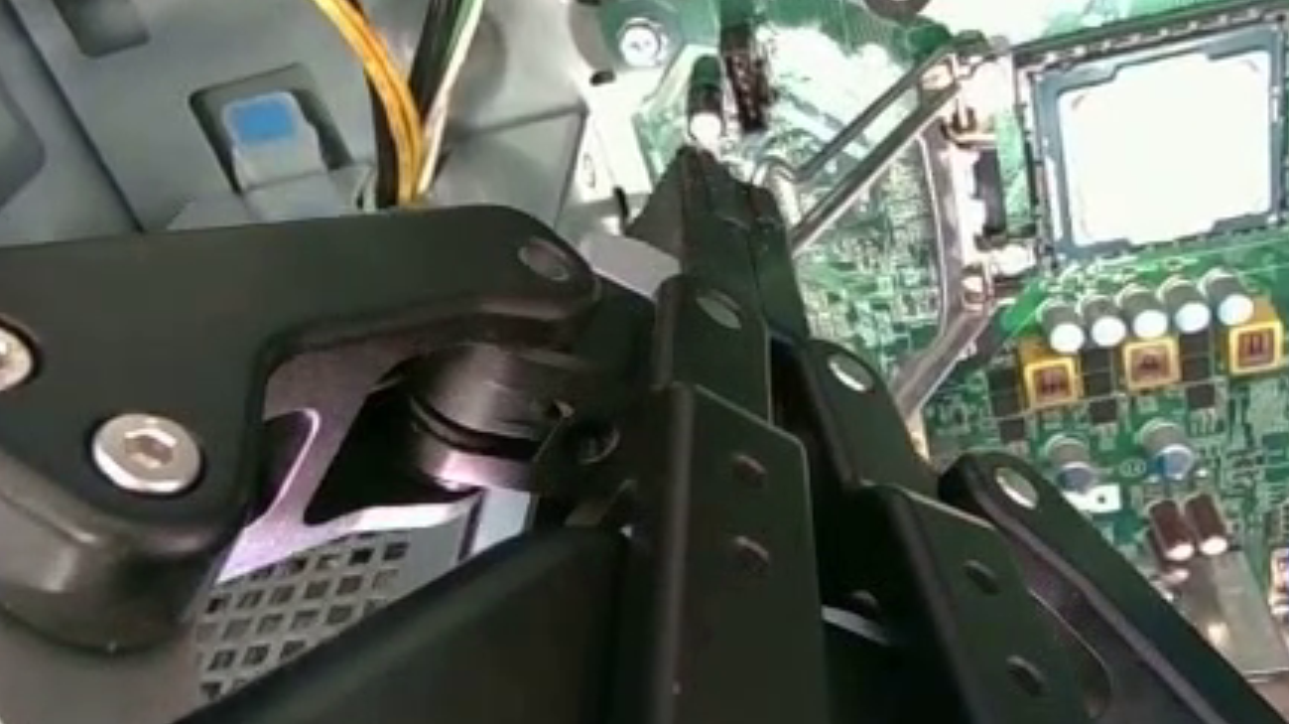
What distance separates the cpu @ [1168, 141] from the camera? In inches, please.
~7.7 in
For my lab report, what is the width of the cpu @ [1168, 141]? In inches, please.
~1.6 in
